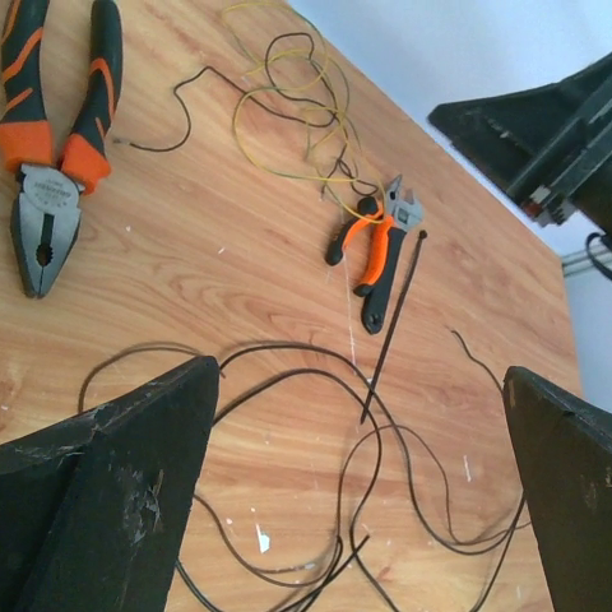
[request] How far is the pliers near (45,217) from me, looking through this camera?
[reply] about 24.8 centimetres
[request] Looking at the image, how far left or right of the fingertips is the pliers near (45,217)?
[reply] 16.1 centimetres left
